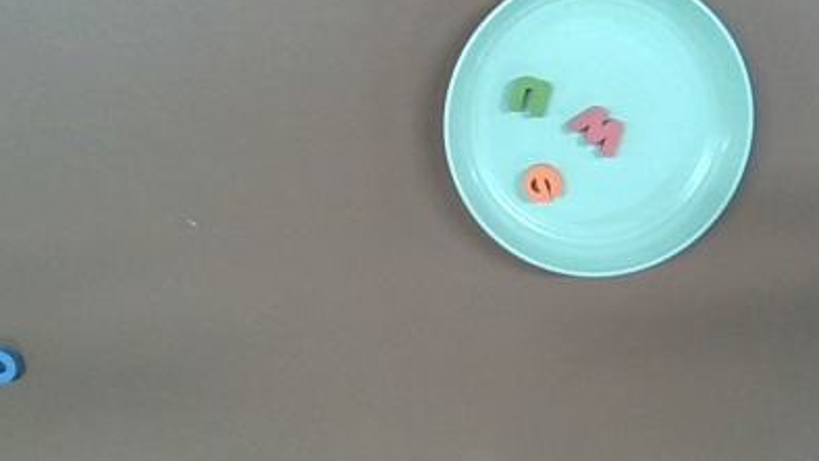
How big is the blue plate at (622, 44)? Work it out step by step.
Real size ≈ 19.7 cm
Edge pixels: (487, 232), (708, 11)
Size in the image = sqrt((708 - 487)^2 + (232 - 11)^2) = 313 px
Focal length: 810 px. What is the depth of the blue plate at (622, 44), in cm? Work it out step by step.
Distance = focal length * real size / size in the image = 810 * 19.7 / 313 = 51.0 cm
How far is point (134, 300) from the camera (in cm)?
55.8
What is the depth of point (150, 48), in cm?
51.8
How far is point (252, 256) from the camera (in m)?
0.55
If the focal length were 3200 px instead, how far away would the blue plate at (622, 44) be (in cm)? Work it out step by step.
Distance = focal length * real size / size in the image = 3200 * 19.7 / 313 = 201.4 cm
